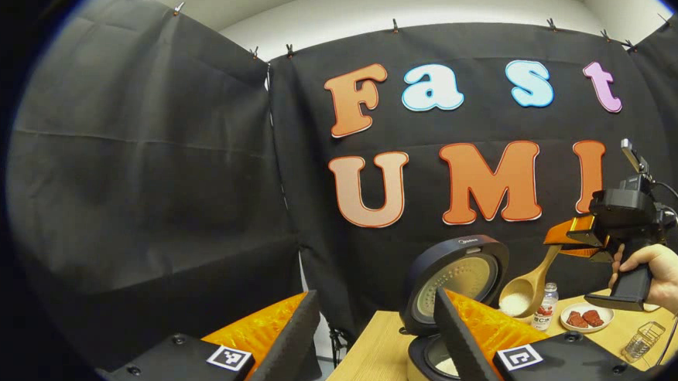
Prompt: Which is the more faraway one, pixel <486, 327> or pixel <569, 234>? Reply in plain English.
Response: Pixel <569, 234> sits farther back.

Prompt: Pixel <436, 180> closer than 1000 mm to the lens?
Response: yes

Prompt: Report the depth value at pixel <275, 164>. Reply in plain English.
Response: 1041 mm or so.

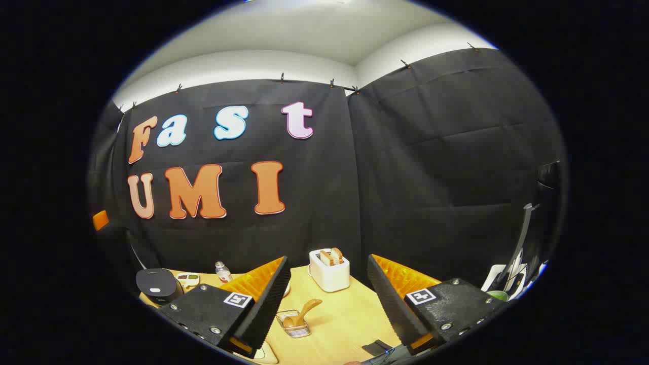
Prompt: Which is the more faraway one, pixel <340, 62> or the bottle @ <221, 272>? Reply in plain English.
Response: Pixel <340, 62> sits farther back.

Prompt: The toaster @ <330, 269> closer than 1000 mm to the lens?
Response: yes

Prompt: Report the depth value at pixel <321, 264>. Reply in plain English.
Response: 545 mm or so.

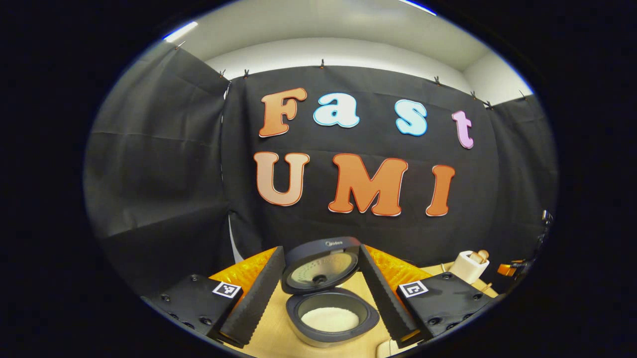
Prompt: Pixel <429, 212> closer than 400 mm to the lens?
Response: no

Prompt: Report the depth value at pixel <379, 211>. Reply in plain English.
Response: 714 mm or so.

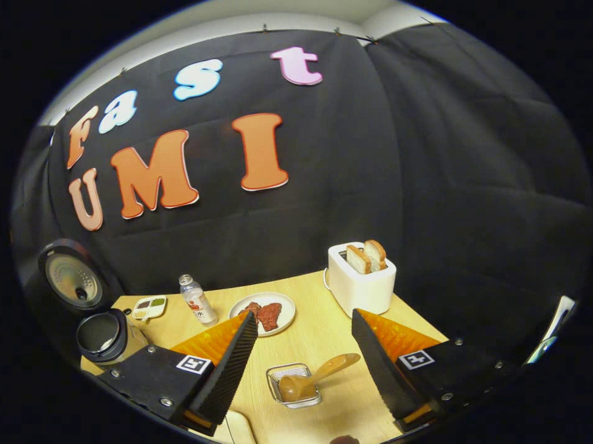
Prompt: The small bottle @ <197, 301> closer than 200 mm to the lens?
Response: no

Prompt: Report the depth value at pixel <207, 261>. Reply in plain English.
Response: 692 mm or so.

